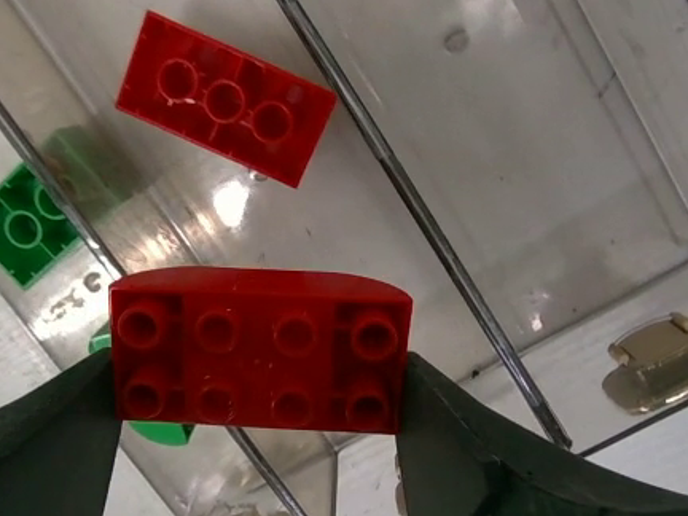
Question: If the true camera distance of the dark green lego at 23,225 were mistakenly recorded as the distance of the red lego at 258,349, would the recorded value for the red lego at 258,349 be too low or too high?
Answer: Too high

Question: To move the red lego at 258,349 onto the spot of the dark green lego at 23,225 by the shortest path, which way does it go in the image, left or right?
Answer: Left

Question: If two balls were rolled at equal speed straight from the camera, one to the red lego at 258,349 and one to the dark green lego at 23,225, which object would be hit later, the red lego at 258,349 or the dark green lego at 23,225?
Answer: The dark green lego

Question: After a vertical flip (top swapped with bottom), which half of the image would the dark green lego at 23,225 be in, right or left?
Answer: Left

